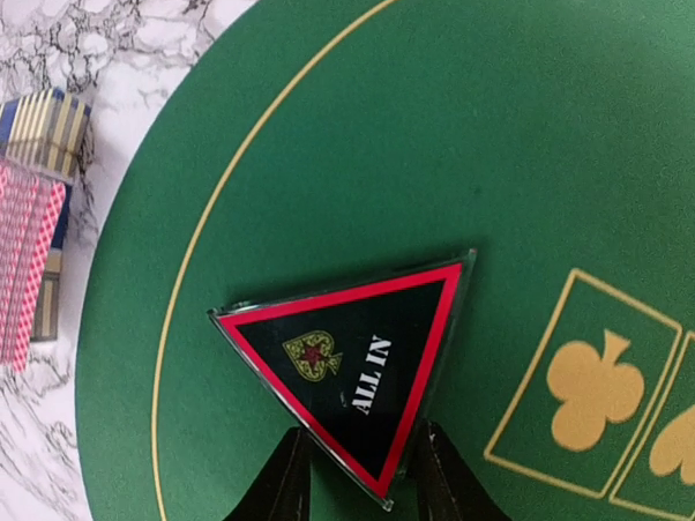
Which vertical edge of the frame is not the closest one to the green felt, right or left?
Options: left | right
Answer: left
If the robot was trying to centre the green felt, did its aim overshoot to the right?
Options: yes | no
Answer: no
